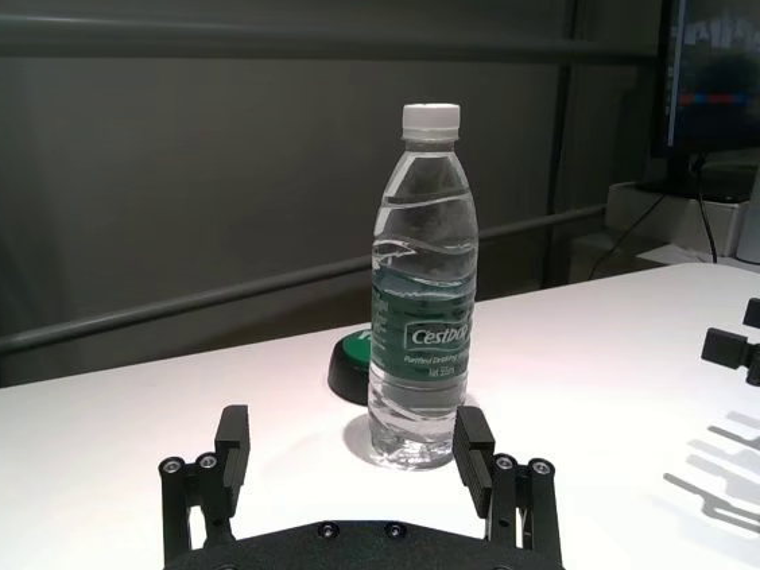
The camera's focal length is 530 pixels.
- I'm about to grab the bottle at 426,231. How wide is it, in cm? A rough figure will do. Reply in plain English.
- For the bottle at 426,231, the width is 6 centimeters.
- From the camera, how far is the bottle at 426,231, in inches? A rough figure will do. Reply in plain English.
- The distance from the camera to the bottle at 426,231 is 12 inches.
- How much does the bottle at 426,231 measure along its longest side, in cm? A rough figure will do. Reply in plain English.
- Lengthwise, the bottle at 426,231 comes in at around 22 centimeters.
